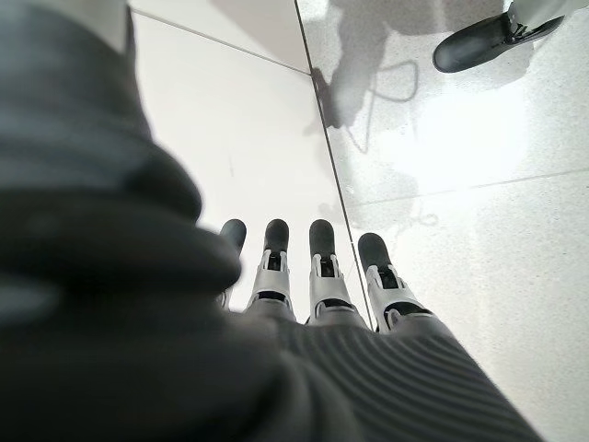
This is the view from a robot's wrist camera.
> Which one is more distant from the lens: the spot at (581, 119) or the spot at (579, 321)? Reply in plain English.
Probably the spot at (579, 321).
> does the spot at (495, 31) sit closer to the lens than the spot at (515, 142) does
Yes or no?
yes
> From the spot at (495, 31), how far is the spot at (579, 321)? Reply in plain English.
Best guess: 58.7 cm.
